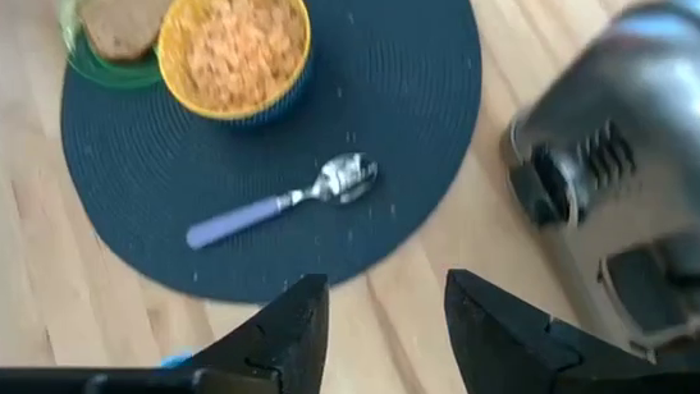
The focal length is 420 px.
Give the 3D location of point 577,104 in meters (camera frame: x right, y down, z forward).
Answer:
(0.111, -0.045, 0.202)

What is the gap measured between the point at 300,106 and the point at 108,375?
33.0 centimetres

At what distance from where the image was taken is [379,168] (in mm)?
332

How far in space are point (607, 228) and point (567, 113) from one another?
62 mm

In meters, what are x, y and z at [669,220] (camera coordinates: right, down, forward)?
(0.128, 0.009, 0.163)

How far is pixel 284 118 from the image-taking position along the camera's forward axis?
13.86 inches

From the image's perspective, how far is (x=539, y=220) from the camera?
0.798 ft

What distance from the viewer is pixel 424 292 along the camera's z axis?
31.2 cm

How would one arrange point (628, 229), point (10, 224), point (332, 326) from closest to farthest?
point (628, 229) < point (332, 326) < point (10, 224)

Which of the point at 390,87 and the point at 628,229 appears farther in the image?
the point at 390,87

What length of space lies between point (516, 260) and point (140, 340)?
1.008ft

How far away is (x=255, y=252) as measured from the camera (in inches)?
13.16

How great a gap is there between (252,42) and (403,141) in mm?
136

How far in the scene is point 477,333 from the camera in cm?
8.7

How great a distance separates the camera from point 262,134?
1.157ft

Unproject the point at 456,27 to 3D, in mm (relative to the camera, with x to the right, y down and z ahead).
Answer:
(87, -139, 343)

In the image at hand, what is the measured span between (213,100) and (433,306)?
23.5cm

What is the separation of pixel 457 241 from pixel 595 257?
0.101 m

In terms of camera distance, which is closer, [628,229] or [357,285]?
[628,229]

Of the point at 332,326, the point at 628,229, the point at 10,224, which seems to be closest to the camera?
the point at 628,229

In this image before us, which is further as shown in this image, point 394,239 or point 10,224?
point 10,224

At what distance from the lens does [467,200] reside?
1.049ft

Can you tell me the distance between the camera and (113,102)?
14.99 inches
